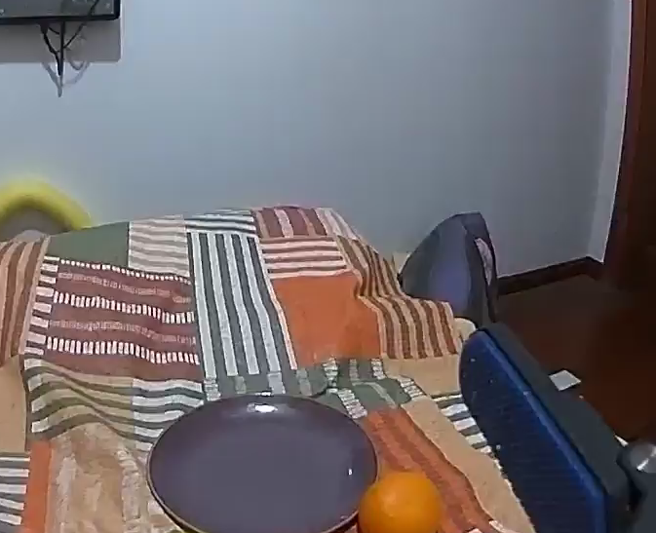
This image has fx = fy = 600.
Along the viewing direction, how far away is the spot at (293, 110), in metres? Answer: 1.583m
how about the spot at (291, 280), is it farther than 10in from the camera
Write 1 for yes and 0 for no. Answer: 1
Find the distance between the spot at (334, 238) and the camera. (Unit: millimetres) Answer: 917mm
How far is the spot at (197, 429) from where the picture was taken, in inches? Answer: 20.9in
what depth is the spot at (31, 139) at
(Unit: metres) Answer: 1.307m
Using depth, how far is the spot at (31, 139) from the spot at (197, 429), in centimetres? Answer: 108.2cm
